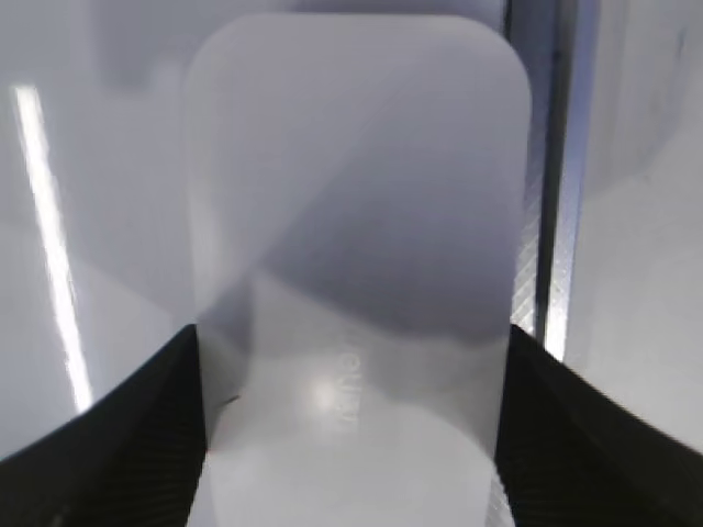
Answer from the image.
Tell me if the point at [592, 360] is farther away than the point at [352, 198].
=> Yes.
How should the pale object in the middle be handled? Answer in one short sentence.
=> Hold it gently by its two long sides so that it doesn't slip or get scratched.
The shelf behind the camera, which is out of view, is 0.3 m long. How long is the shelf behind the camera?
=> The shelf behind the camera is 0.3 m long.
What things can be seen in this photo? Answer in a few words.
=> A pale rounded object, two dark gripper fingers and a grey background.
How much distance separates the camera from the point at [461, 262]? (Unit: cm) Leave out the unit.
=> 9.9
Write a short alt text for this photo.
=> A blurry close-up of a smooth, pale object with rounded corners between two dark gripper fingers.
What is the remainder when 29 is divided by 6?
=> The remainder is 5.
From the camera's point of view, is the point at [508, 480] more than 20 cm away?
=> No.
